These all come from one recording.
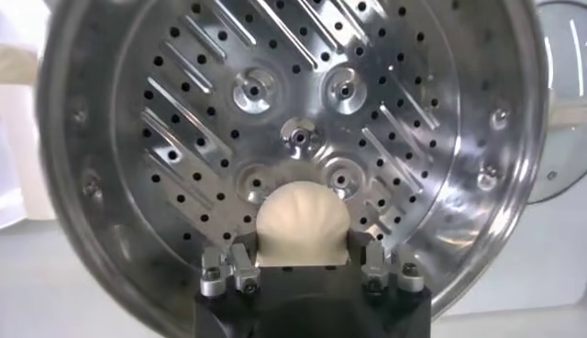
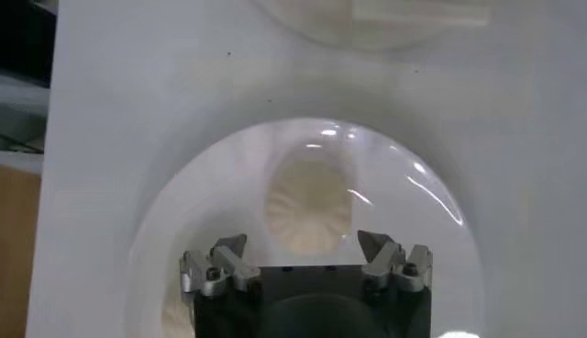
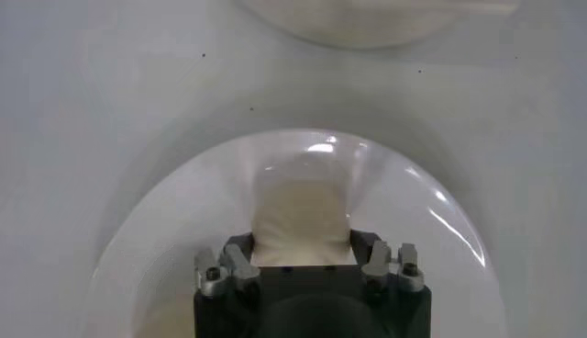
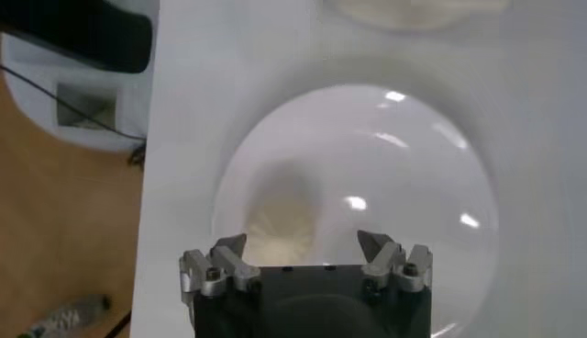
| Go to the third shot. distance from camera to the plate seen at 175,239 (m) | 0.230 |
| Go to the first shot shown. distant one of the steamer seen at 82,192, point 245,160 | point 245,160 |
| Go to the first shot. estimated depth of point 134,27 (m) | 0.196 |
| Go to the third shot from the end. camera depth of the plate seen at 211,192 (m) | 0.268 |
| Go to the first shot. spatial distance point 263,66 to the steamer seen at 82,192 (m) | 0.145 |
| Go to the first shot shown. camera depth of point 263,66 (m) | 0.226 |
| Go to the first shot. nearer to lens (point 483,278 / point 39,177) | point 39,177 |
